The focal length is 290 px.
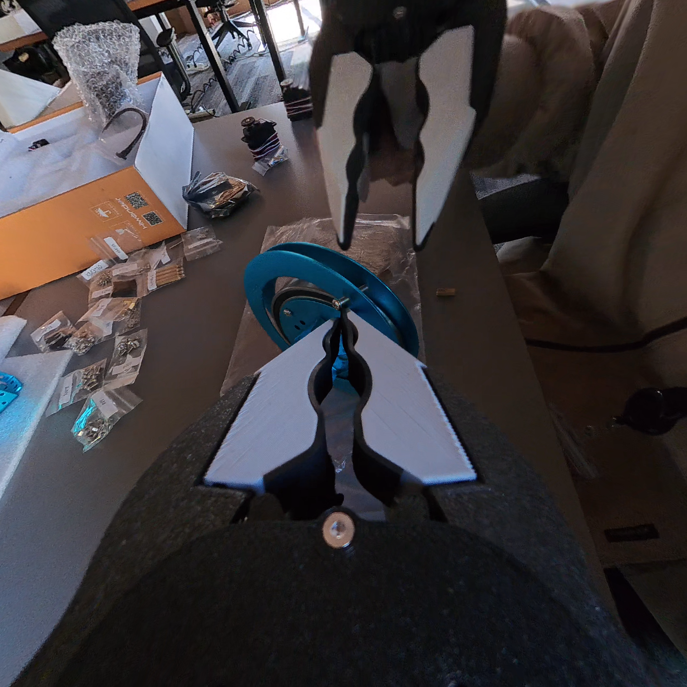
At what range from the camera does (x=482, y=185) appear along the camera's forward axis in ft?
4.563

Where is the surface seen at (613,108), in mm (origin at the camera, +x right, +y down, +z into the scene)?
(197, -172, 210)

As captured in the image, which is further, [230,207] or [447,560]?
[230,207]

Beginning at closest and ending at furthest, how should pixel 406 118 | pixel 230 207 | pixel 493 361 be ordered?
pixel 406 118 → pixel 493 361 → pixel 230 207

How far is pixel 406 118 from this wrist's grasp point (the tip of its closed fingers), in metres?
0.136

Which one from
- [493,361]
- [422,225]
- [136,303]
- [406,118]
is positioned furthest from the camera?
[136,303]

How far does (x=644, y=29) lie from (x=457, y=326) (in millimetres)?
218

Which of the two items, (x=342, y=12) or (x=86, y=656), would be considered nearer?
(x=86, y=656)

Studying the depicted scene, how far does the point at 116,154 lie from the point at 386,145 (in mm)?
431

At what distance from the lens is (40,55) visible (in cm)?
230.4

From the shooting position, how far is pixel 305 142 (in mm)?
440

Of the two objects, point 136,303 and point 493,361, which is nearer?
point 493,361

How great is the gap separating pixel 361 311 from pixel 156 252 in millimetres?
338

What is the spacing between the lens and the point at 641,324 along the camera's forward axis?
201mm

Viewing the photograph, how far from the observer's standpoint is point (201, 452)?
0.069 metres

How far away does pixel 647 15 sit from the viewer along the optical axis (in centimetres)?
18.3

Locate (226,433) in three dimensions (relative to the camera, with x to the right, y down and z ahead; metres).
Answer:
(-0.030, 0.023, 0.074)

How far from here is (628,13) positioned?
199 millimetres

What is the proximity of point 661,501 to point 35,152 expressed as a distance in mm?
873

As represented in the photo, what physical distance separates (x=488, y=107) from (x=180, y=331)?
0.303 m

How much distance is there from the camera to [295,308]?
166mm

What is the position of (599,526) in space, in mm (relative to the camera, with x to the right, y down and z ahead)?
(204, 146, 230)

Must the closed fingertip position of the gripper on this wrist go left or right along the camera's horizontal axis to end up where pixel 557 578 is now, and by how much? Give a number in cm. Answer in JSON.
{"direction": "right", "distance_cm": 3.6}

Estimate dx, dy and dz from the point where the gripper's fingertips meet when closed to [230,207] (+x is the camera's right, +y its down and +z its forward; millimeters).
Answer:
(-146, -162, 221)

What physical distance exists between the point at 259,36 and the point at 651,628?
4.989 metres

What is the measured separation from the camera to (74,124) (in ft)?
1.594

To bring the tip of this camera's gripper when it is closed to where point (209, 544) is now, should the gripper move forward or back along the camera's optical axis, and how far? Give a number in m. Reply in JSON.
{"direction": "back", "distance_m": 0.103}
